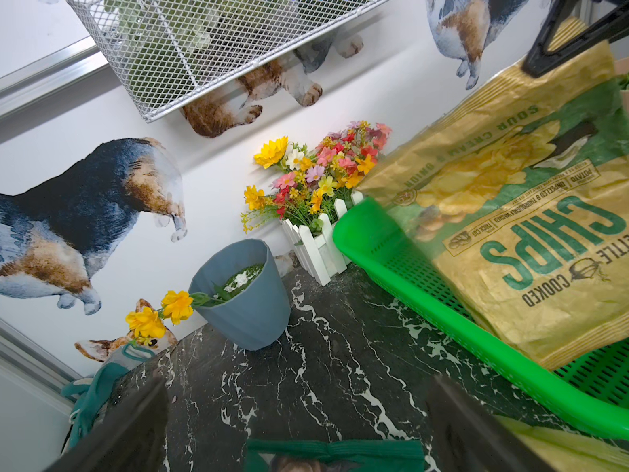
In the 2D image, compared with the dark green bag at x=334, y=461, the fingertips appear higher.
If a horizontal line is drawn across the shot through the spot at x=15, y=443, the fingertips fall above it.
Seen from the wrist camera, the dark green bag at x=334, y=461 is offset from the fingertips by 3 cm right.
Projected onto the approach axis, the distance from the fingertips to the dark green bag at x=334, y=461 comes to 8 cm.
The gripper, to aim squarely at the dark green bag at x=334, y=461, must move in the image down.
